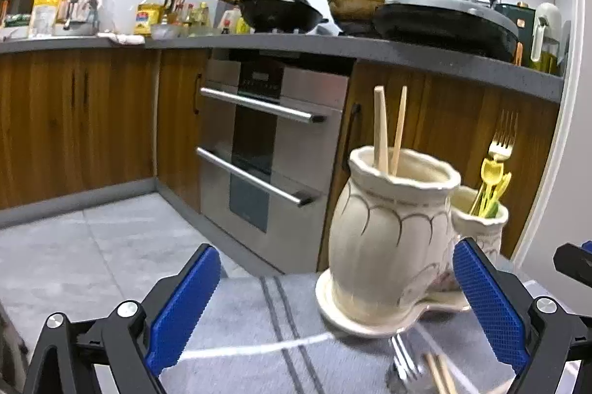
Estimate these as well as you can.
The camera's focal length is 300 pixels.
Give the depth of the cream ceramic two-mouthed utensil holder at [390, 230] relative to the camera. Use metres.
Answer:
Approx. 0.192m
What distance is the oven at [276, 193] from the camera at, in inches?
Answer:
Approx. 29.8in
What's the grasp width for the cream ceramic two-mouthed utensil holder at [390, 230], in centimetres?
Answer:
Approx. 8.9cm
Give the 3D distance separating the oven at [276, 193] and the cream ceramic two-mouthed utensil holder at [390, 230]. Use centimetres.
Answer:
Approx. 59.7cm
